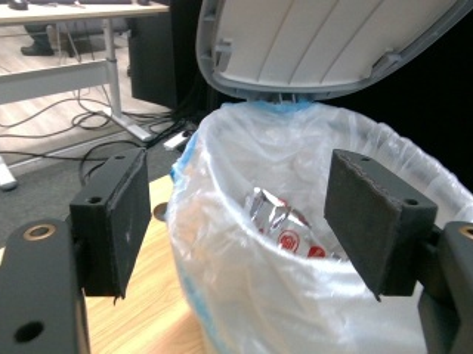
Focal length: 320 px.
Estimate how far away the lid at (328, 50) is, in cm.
26.5
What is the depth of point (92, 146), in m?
1.822
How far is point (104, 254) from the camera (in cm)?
7.8
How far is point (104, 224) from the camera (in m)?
0.076
